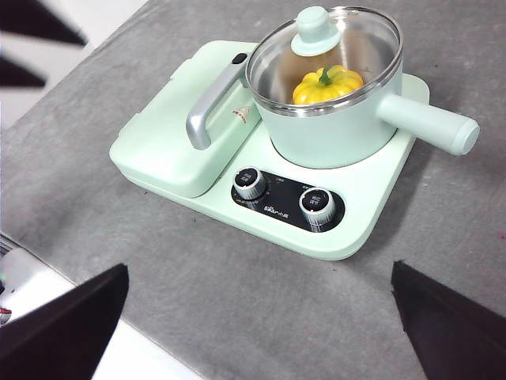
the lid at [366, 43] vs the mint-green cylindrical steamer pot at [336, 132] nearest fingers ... The mint-green cylindrical steamer pot
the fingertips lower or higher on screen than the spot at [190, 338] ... Higher
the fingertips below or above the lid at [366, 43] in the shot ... Below
